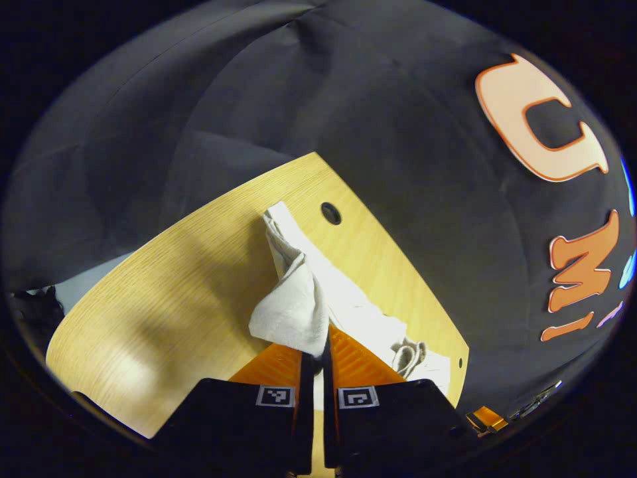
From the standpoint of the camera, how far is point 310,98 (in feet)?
1.166

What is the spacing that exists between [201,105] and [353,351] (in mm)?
474

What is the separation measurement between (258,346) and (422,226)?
1.578 feet

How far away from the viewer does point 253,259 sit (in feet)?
0.871

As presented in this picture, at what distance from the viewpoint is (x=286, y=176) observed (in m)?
0.403

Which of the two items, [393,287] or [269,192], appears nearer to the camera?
[269,192]

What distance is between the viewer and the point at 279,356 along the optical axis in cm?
9.9

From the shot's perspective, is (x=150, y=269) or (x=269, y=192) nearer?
(x=150, y=269)

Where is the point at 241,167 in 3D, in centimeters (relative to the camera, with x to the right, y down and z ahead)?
(-19.3, -20.4, 48.1)

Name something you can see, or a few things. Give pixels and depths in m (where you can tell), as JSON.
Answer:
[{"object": "black booth cloth", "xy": [358, 99], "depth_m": 0.359}, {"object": "trousers", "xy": [290, 305]}]

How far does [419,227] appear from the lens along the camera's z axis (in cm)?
50.8

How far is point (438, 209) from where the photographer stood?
0.447 m

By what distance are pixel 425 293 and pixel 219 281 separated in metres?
0.594

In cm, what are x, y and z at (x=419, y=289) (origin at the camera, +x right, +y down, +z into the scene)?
(29.8, 16.9, 56.3)

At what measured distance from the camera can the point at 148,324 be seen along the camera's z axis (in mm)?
142

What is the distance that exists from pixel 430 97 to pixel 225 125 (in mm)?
422

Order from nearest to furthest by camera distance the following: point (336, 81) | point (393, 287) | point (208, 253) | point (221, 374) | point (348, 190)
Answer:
point (221, 374), point (208, 253), point (336, 81), point (393, 287), point (348, 190)

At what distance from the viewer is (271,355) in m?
0.099
